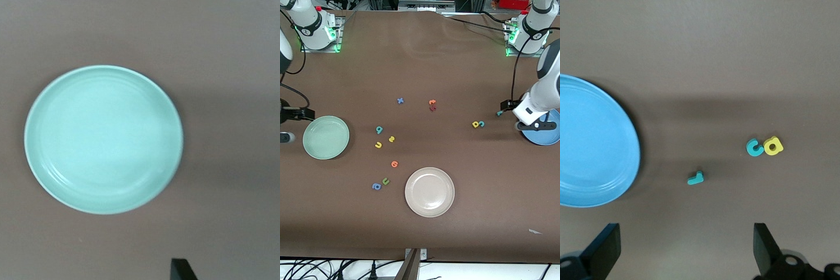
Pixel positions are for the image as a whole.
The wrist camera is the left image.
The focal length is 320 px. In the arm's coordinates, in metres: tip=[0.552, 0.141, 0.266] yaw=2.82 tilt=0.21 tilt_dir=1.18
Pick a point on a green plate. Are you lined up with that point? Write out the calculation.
Green plate: pixel (104, 139)
Going straight down, the gripper lands at: (93, 130)
Error right in the image: about 0.014 m
Error up in the image: about -0.012 m
Image right, in the arm's axes = (cos(yaw), sin(yaw)) = (cos(2.82), sin(2.82)) = (-0.949, 0.316)
Image up, in the arm's axes = (-sin(yaw), cos(yaw)) = (-0.316, -0.949)
Move = error right * image right + error up * image up = 0.014 * (-0.949, 0.316) + (-0.012) * (-0.316, -0.949) = (-0.009, 0.016) m
Target = tip + move = (0.552, 0.141) + (-0.009, 0.016) = (0.543, 0.157) m
Distance to move = sqrt((-0.009)^2 + 0.016^2) = 0.018 m
Lined up (within 0.02 m)? 0.018 < 0.02, so yes
